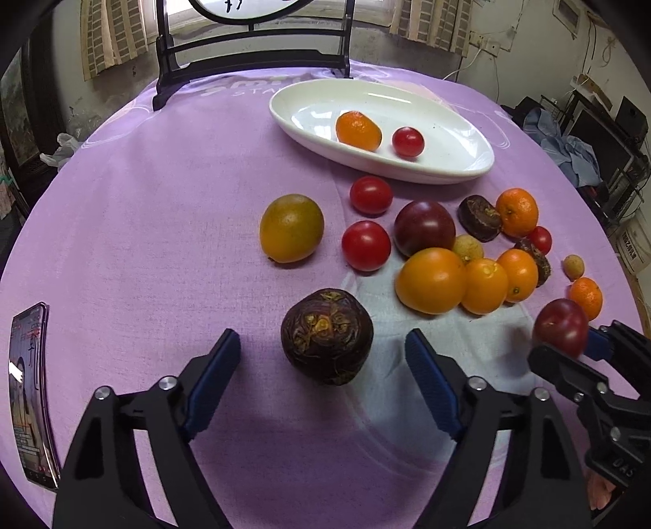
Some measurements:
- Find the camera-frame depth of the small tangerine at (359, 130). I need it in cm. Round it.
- approx. 19 cm
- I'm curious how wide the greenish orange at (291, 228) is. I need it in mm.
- approx. 37 mm
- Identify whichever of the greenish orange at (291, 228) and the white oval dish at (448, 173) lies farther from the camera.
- the white oval dish
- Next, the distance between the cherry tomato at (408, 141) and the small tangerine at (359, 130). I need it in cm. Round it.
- approx. 5 cm
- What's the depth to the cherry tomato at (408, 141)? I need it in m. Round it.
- approx. 0.20 m
